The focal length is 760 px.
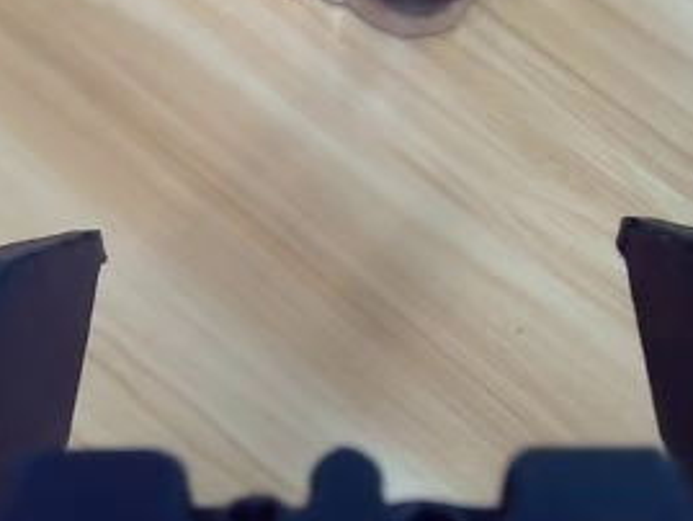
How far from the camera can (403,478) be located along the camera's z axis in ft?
1.011

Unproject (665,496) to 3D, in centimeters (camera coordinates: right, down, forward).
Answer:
(2.3, 1.7, 5.5)

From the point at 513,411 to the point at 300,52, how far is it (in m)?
0.185

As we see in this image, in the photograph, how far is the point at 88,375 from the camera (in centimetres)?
30.9

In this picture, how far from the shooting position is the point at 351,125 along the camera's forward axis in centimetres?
34.3

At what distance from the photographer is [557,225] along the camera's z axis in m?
0.339

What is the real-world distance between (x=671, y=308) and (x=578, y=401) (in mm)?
226

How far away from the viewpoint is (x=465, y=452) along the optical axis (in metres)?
0.313

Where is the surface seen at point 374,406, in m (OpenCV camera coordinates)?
(0.012, 0.060, 0.314)

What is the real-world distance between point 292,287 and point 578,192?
135 millimetres

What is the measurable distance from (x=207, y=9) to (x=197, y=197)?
90mm

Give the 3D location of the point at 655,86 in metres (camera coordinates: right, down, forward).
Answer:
(0.144, -0.081, 0.358)

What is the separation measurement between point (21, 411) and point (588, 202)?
0.292 metres

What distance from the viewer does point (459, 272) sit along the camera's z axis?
0.330 meters

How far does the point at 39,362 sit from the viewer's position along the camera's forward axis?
10.2cm

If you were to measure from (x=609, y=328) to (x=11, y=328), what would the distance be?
0.925ft

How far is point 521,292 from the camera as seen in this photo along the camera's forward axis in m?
0.330

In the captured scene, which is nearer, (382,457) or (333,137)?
(382,457)

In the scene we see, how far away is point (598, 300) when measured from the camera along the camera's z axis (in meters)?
0.331
